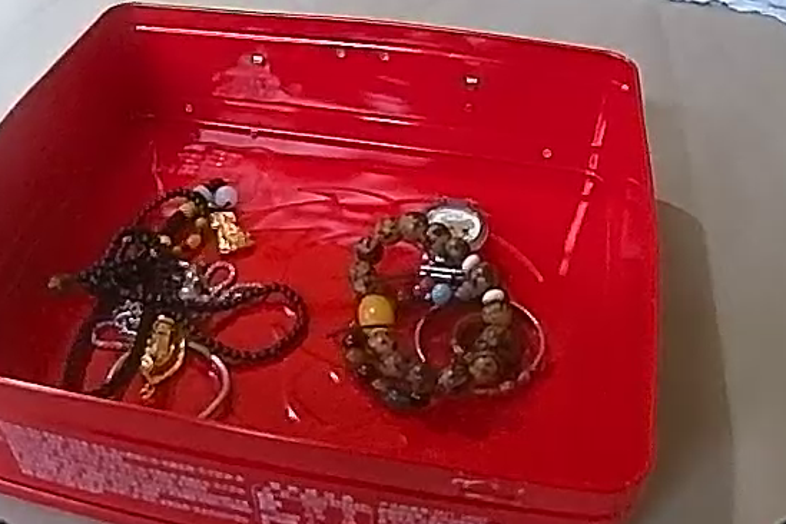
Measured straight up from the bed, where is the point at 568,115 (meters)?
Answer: It's 0.033 meters up.
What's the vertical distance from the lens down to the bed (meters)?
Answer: It's 0.247 meters up.
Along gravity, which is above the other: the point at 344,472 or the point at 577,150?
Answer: The point at 344,472 is higher.
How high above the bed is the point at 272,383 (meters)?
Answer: Its height is 0.000 meters.
